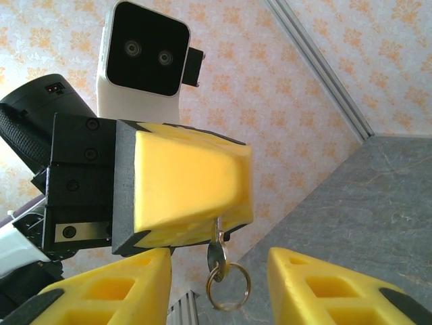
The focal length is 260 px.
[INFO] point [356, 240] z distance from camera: 52 centimeters.
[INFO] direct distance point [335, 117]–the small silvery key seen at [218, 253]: 81 centimeters.
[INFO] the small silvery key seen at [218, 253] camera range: 11 centimeters.
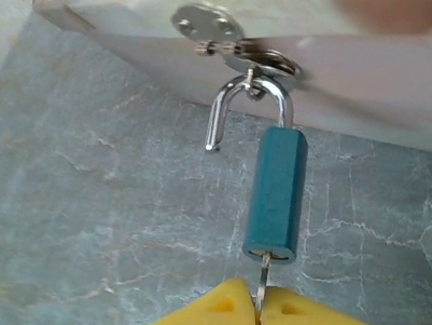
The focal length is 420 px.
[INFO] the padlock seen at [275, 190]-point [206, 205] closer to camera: The padlock seen at [275, 190].
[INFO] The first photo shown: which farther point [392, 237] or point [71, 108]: Point [392, 237].
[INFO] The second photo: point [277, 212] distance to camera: 8 centimeters.
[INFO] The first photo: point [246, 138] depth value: 77 centimeters.
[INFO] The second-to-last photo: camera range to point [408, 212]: 49 centimeters.
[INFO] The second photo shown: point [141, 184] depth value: 23 centimeters.
